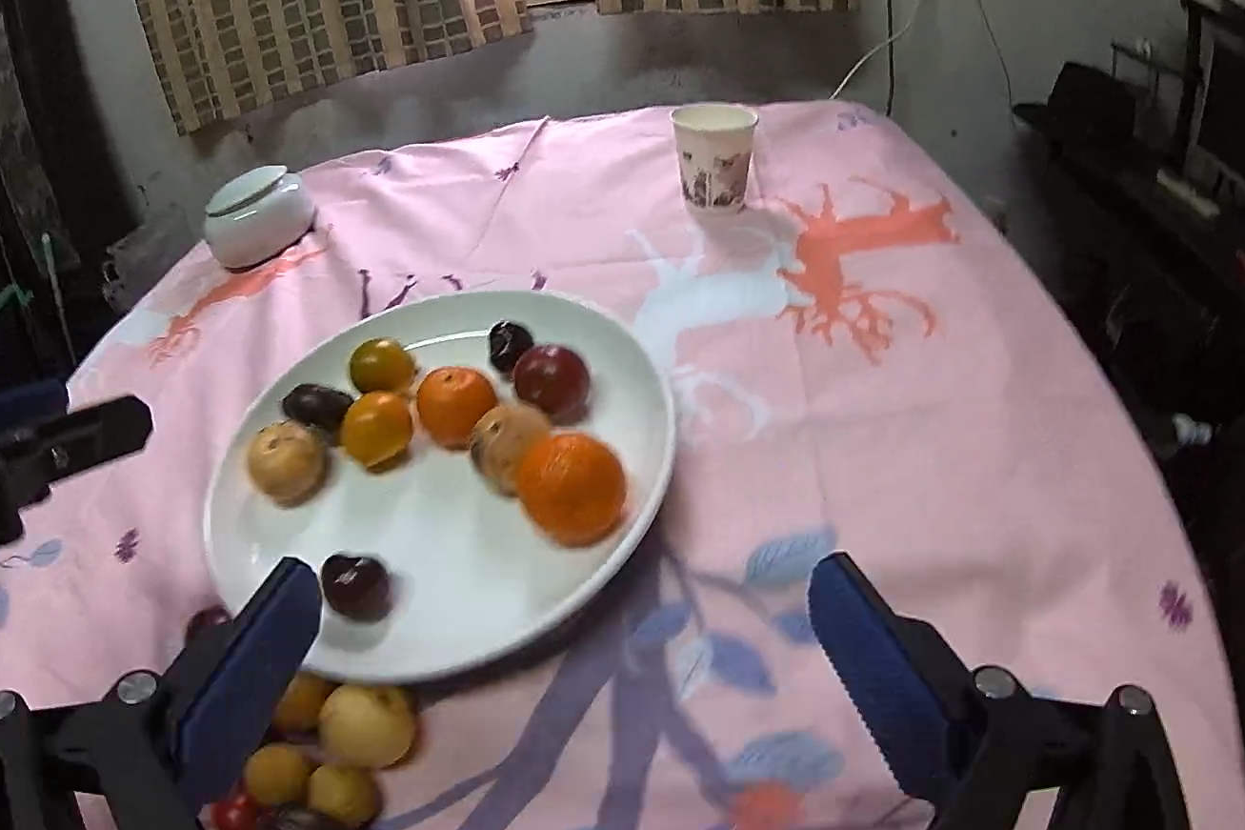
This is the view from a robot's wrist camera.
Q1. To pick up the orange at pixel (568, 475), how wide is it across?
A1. 4.9 centimetres.

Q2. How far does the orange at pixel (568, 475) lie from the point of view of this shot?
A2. 23.7 centimetres.

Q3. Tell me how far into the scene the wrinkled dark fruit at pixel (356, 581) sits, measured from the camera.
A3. 23.4 centimetres.

